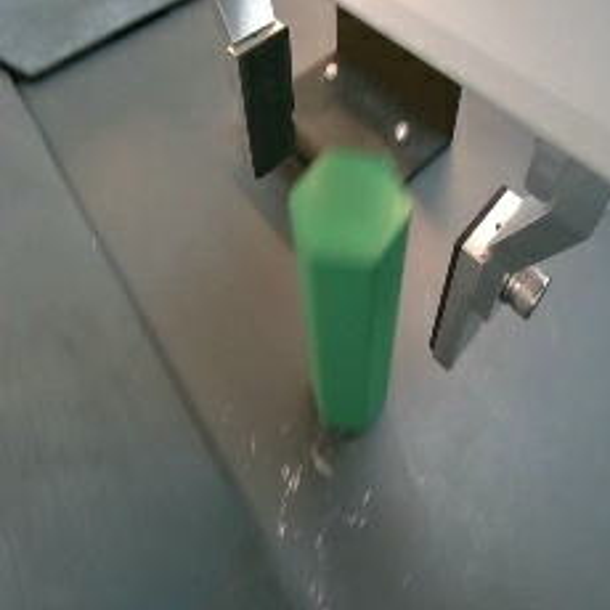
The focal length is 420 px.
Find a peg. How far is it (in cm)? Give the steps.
Position in the image: (354, 295)
Edges: (303, 291), (399, 291)
Size in pixels = 399 − 303 = 96 px
Actual size ≈ 3.4 cm
Depth = focal length × actual size / size in pixels = 420 × 3.4 / 96 = 14.9 cm
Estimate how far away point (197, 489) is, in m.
0.18
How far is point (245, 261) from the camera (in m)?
0.26
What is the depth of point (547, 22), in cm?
6.5
